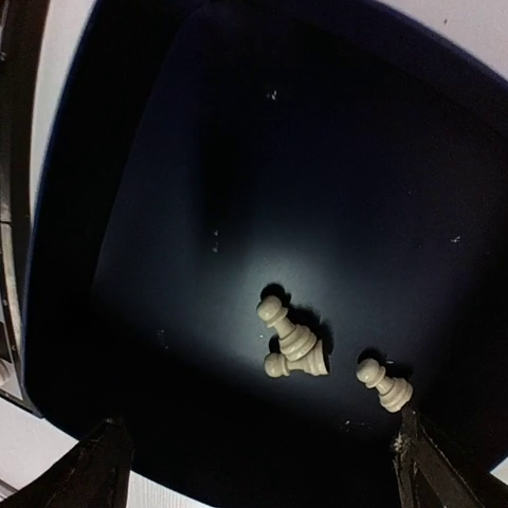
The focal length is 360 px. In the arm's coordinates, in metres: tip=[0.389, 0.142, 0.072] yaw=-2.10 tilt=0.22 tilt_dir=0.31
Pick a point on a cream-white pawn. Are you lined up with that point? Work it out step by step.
Cream-white pawn: pixel (394, 391)
Spot straight below the gripper: (283, 337)
Gap right in the picture ≈ 0.051 m
Gap up in the picture ≈ -0.027 m
Picture right, in the arm's axes = (cos(yaw), sin(yaw)) = (cos(-2.10), sin(-2.10)) = (-0.505, -0.863)
Picture up, in the arm's axes = (-sin(yaw), cos(yaw)) = (0.863, -0.505)
Move = gap right × picture right + gap up × picture up = 0.051 × (-0.505, -0.863) + (-0.027) × (0.863, -0.505) = (-0.049, -0.030) m
Goal = tip + move = (0.389, 0.142) + (-0.049, -0.030) = (0.340, 0.112) m
Length of the move = √((-0.049)² + (-0.030)²) = 0.057 m
Lined up (within 0.02 m)? 0.057 ≥ 0.02, so no
